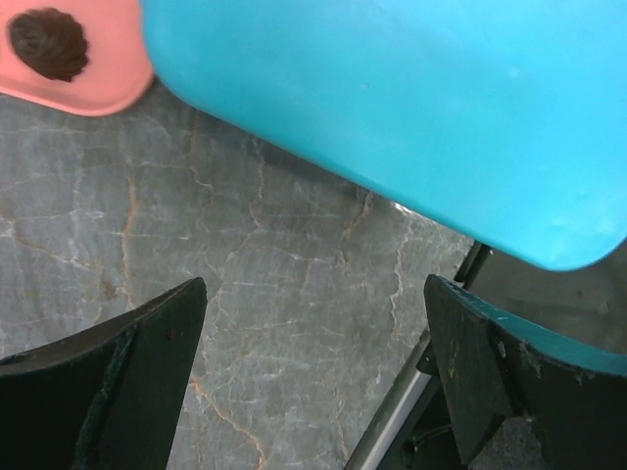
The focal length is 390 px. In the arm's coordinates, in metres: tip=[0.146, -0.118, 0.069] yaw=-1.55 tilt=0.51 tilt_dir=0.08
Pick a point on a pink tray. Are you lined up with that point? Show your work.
Pink tray: pixel (116, 75)
Where the gripper would land: (319, 229)
Offset right in the image ≈ -0.093 m
Offset up in the image ≈ 0.078 m
Image right, in the arm's axes = (cos(yaw), sin(yaw)) = (cos(-1.55), sin(-1.55)) = (0.021, -1.000)
Image up, in the arm's axes = (-sin(yaw), cos(yaw)) = (1.000, 0.021)
Move = offset right × image right + offset up × image up = -0.093 × (0.021, -1.000) + 0.078 × (1.000, 0.021) = (0.076, 0.095) m
Goal = tip + move = (0.146, -0.118) + (0.076, 0.095) = (0.222, -0.023) m
Distance to move = √(0.076² + 0.095²) = 0.122 m
Lined up (within 0.02 m)? 0.122 ≥ 0.02, so no
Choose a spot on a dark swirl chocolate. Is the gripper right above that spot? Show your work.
Dark swirl chocolate: pixel (49, 41)
Where the gripper would land: (319, 229)
Offset right in the image ≈ -0.111 m
Offset up in the image ≈ 0.091 m
Image right, in the arm's axes = (cos(yaw), sin(yaw)) = (cos(-1.55), sin(-1.55)) = (0.021, -1.000)
Image up, in the arm's axes = (-sin(yaw), cos(yaw)) = (1.000, 0.021)
Move = offset right × image right + offset up × image up = -0.111 × (0.021, -1.000) + 0.091 × (1.000, 0.021) = (0.089, 0.113) m
Goal = tip + move = (0.146, -0.118) + (0.089, 0.113) = (0.235, -0.005) m
Distance to move = √(0.089² + 0.113²) = 0.144 m
Lined up (within 0.02 m)? 0.144 ≥ 0.02, so no
